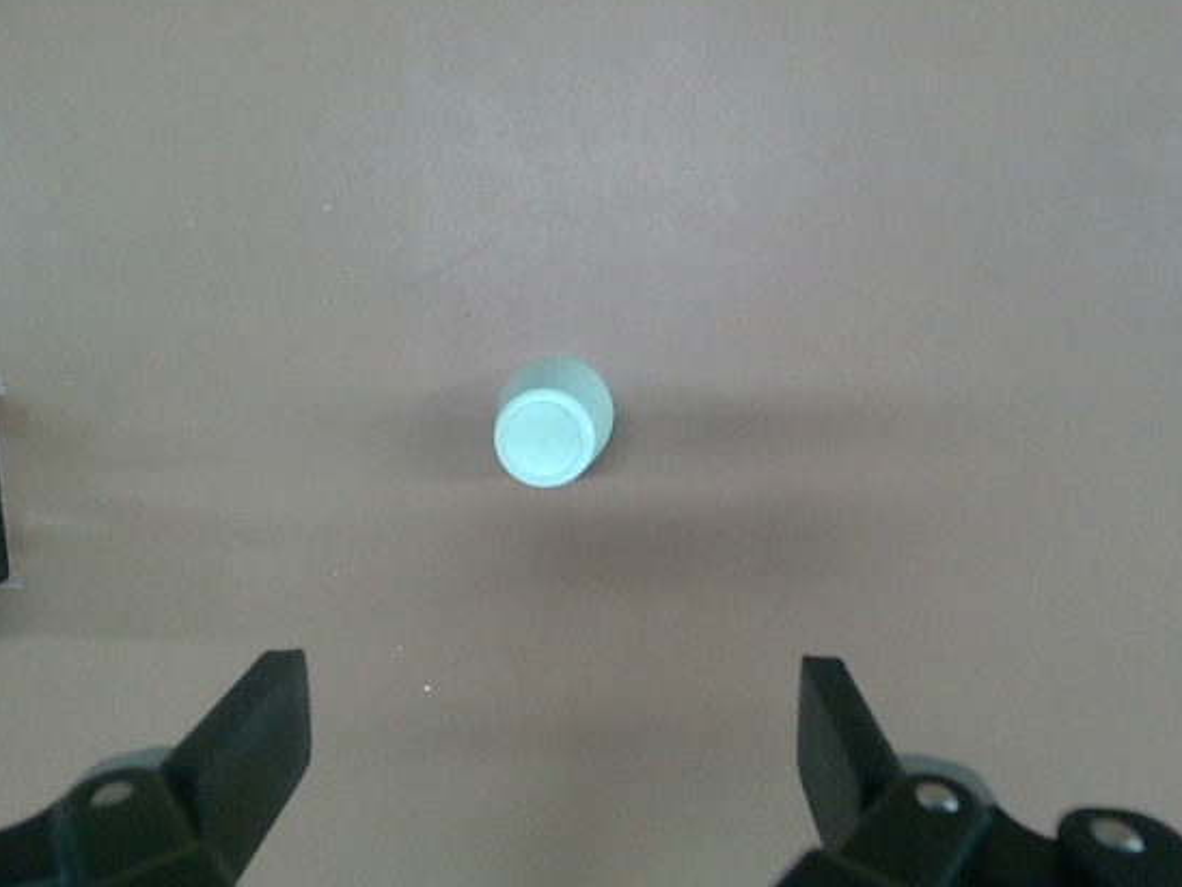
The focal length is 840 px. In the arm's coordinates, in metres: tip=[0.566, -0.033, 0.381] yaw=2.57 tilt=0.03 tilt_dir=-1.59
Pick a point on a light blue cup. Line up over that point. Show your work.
Light blue cup: pixel (553, 432)
Where the gripper would land: (603, 421)
Offset right in the image ≈ -0.027 m
Offset up in the image ≈ -0.001 m
Image right, in the arm's axes = (cos(yaw), sin(yaw)) = (cos(2.57), sin(2.57)) = (-0.841, 0.541)
Image up, in the arm's axes = (-sin(yaw), cos(yaw)) = (-0.541, -0.841)
Move = offset right · image right + offset up · image up = -0.027 · (-0.841, 0.541) + (-0.001) · (-0.541, -0.841) = (0.023, -0.014) m
Target = tip + move = (0.566, -0.033) + (0.023, -0.014) = (0.589, -0.047) m
Length of the move = √(0.023² + (-0.014)²) = 0.027 m
Lined up already (within 0.02 m)? 0.027 ≥ 0.02, so no
